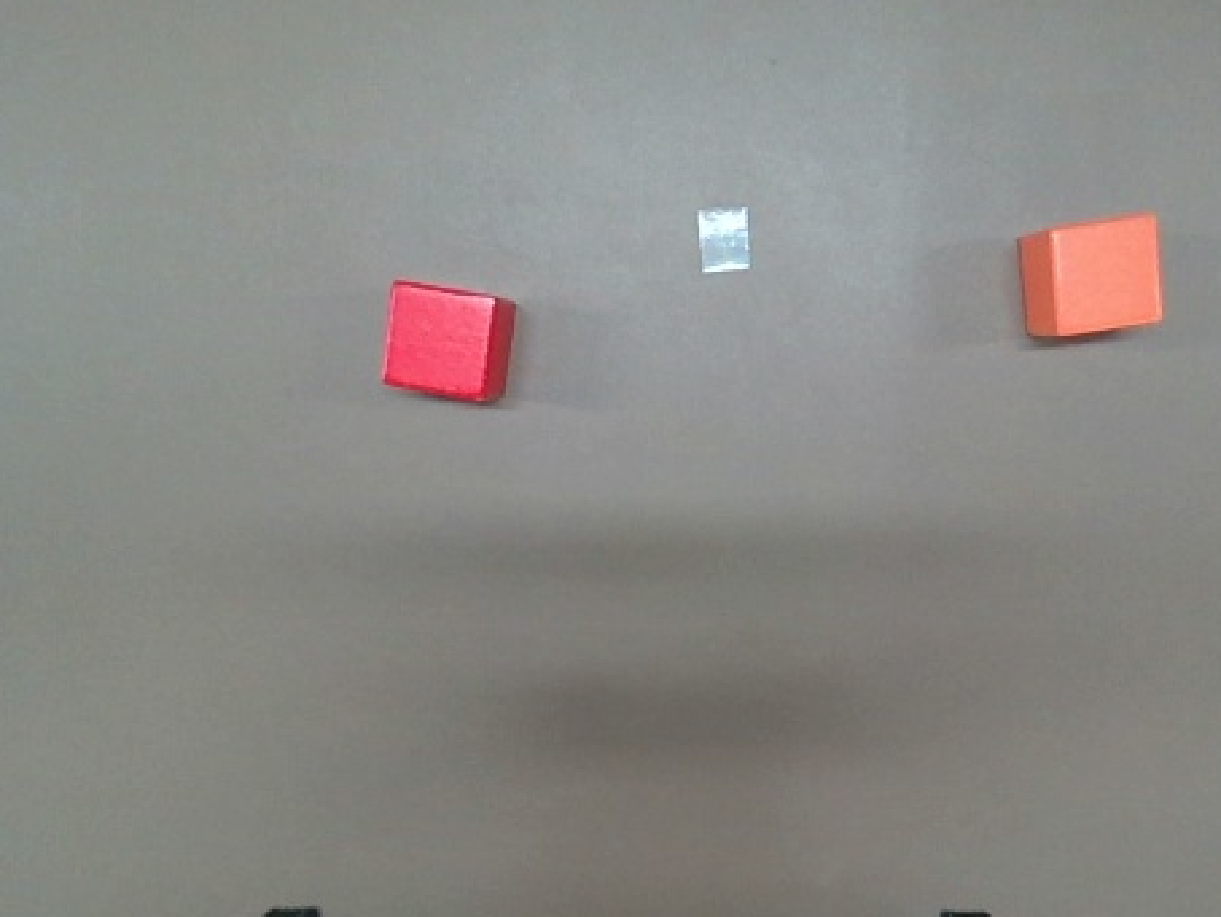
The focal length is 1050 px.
For the red block at pixel 450,340, the width is 5.7 centimeters.
The red block at pixel 450,340 lies at roughly 48.8 centimeters from the camera.
